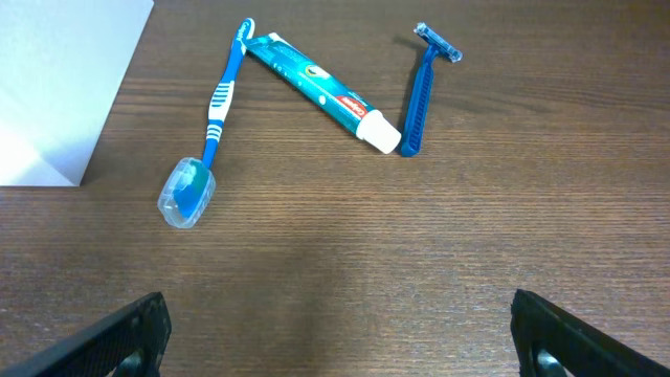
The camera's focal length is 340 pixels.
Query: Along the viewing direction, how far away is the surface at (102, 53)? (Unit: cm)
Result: 23.0 centimetres
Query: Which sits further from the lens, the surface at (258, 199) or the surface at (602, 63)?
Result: The surface at (602, 63)
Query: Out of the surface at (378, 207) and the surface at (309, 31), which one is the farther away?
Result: The surface at (309, 31)
